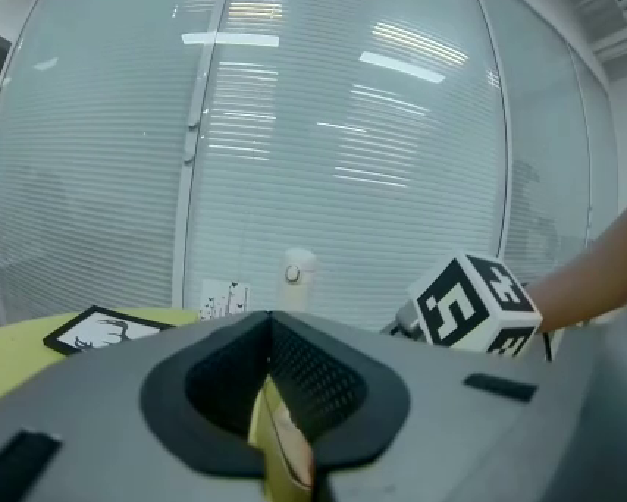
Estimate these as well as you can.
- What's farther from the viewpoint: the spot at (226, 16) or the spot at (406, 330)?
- the spot at (226, 16)
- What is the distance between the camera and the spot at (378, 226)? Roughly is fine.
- 65 centimetres
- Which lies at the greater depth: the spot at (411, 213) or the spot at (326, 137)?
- the spot at (411, 213)
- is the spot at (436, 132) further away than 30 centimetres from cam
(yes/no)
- yes
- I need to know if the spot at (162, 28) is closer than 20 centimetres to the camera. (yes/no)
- no
